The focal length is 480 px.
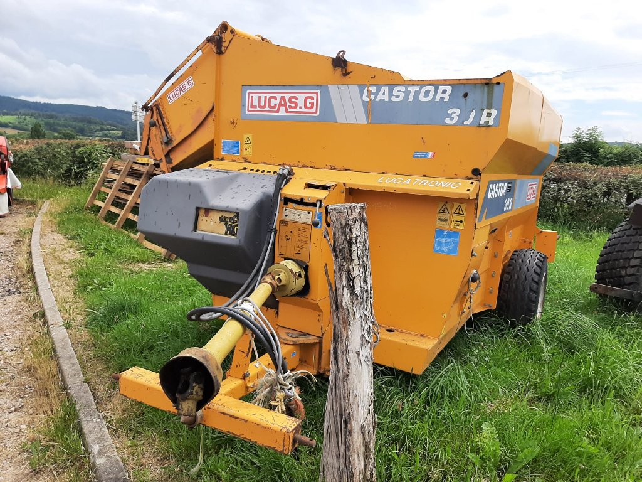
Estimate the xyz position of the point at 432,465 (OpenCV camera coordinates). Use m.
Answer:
(0.56, 1.12, 2.38)

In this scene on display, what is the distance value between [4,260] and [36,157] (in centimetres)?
792

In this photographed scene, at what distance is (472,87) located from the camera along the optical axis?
259cm

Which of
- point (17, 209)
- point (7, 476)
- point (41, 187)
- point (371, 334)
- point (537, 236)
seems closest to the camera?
point (371, 334)

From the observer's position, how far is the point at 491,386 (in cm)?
302

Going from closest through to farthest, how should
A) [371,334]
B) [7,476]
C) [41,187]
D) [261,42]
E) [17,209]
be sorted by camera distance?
[371,334]
[7,476]
[261,42]
[17,209]
[41,187]

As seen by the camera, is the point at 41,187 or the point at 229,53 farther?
the point at 41,187

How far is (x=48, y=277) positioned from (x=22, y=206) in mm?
5833

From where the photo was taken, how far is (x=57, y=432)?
2766mm

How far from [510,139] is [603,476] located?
5.78 ft

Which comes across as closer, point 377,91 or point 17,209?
point 377,91

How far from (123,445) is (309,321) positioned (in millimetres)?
1241

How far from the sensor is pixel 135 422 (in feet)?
9.33

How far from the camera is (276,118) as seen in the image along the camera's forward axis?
319 centimetres

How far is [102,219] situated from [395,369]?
6555mm

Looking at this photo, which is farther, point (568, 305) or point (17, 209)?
point (17, 209)

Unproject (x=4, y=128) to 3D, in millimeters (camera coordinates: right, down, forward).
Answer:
(-22813, -8101, 34406)

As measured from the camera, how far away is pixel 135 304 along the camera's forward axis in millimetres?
4414

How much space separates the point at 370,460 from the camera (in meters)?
1.94

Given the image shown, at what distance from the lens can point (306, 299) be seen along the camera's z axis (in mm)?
2711

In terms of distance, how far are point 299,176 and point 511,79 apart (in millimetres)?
1293

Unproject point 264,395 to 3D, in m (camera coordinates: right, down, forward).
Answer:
(-0.25, 0.68, 2.13)

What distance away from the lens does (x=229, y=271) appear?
292 centimetres
